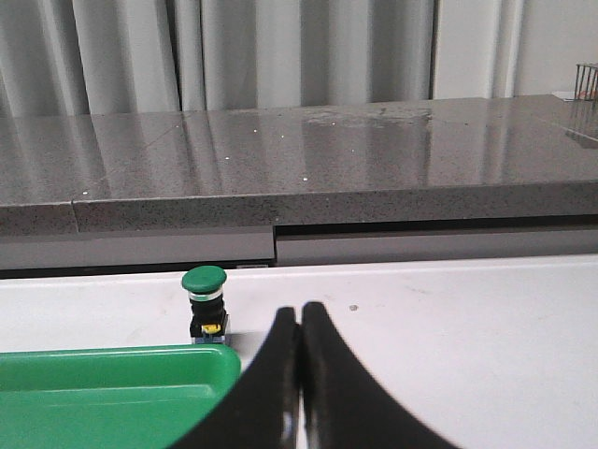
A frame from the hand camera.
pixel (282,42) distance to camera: 109 cm
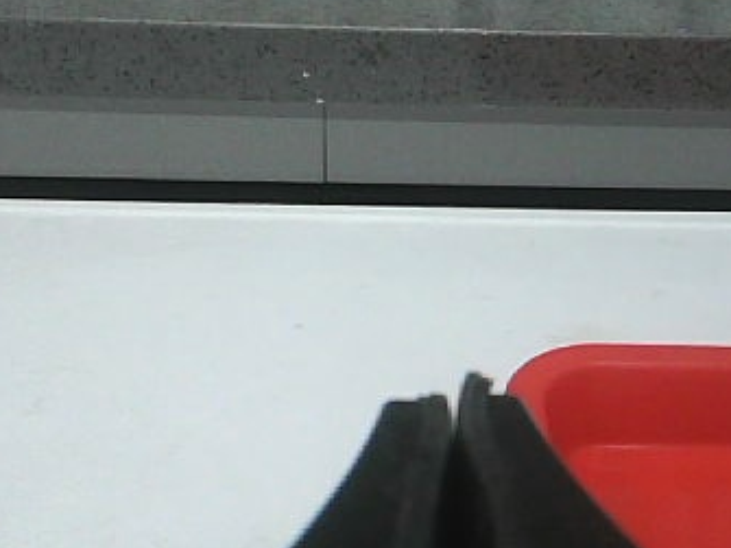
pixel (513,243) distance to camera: 52 cm
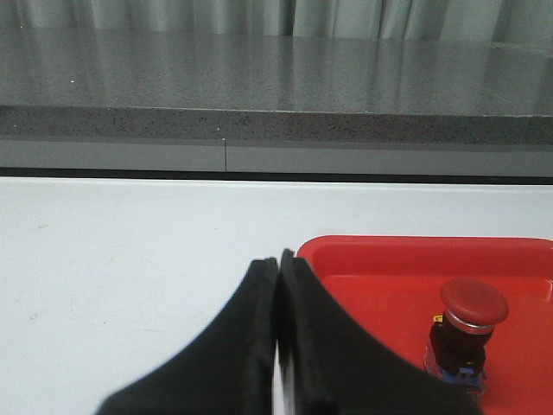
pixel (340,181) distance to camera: 58 cm
